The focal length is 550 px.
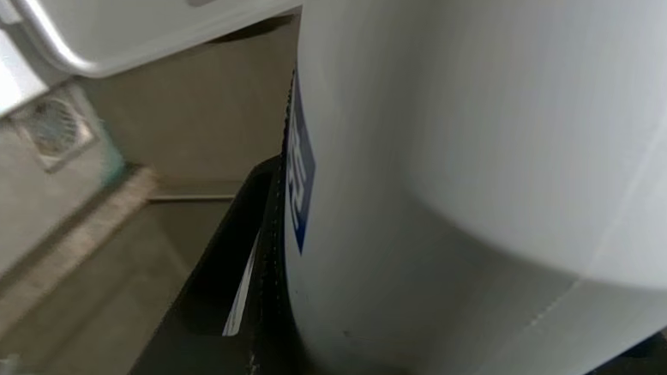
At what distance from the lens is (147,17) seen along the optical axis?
336mm

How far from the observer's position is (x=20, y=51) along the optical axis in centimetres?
35.5

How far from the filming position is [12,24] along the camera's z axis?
0.35 m

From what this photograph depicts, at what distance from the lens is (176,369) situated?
0.08 metres

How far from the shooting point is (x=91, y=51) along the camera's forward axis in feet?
1.16

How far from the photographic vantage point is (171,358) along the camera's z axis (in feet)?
0.26
